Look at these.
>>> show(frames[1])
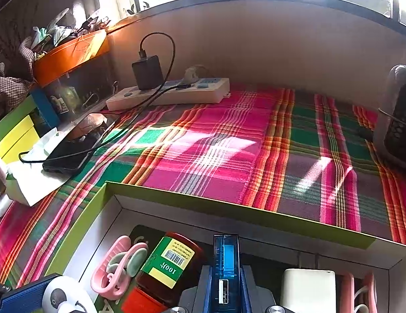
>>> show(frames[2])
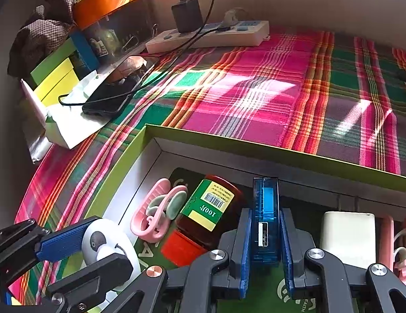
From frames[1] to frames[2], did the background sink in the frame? no
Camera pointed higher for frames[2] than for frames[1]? no
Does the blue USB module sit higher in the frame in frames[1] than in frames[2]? no
